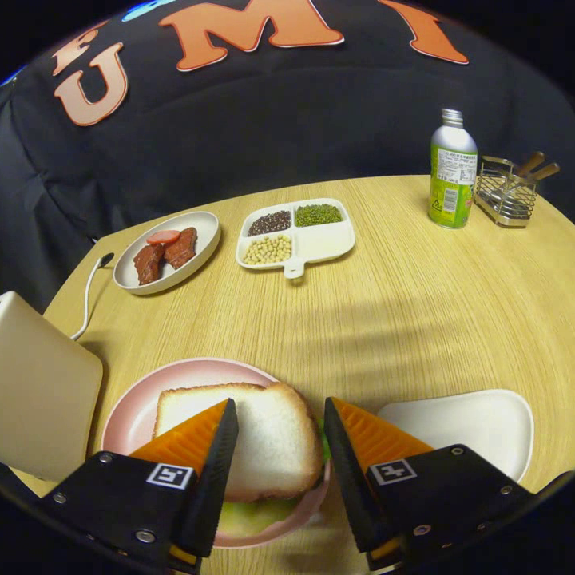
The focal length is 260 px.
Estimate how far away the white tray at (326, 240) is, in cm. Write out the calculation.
Actual size ≈ 16.3 cm
Opposite edges: (236, 251), (353, 228)
Apparent size = sqrt((353 - 236)^2 + (251 - 228)^2) = 119 px
Depth = focal length * actual size / apparent size = 260 * 16.3 / 119 = 35.6 cm
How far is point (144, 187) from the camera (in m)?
0.629
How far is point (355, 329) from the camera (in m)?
0.236
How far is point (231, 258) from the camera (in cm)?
36.8
